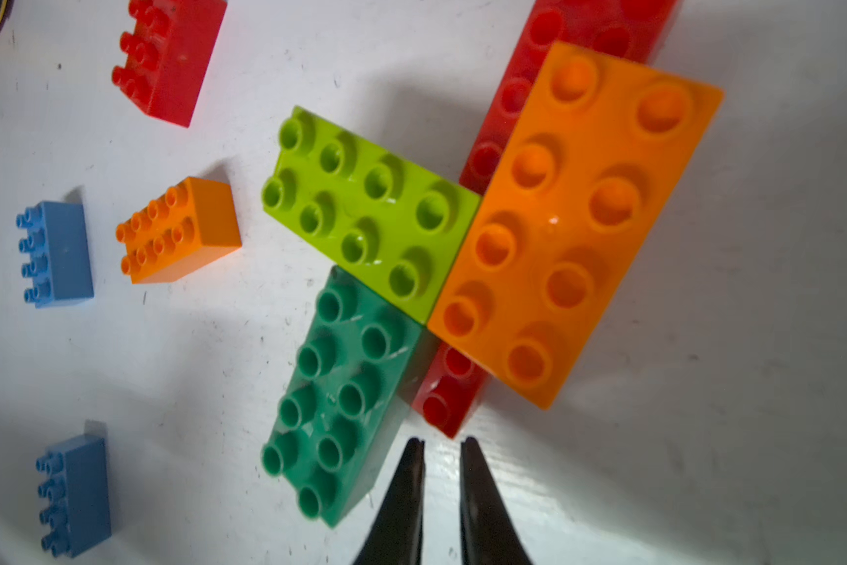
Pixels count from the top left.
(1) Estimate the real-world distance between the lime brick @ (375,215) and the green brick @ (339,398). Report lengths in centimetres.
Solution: 4.5cm
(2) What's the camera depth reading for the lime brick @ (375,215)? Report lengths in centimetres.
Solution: 8.5cm
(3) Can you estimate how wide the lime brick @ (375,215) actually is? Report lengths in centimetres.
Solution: 3.0cm
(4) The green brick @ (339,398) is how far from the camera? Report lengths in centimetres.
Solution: 8.6cm
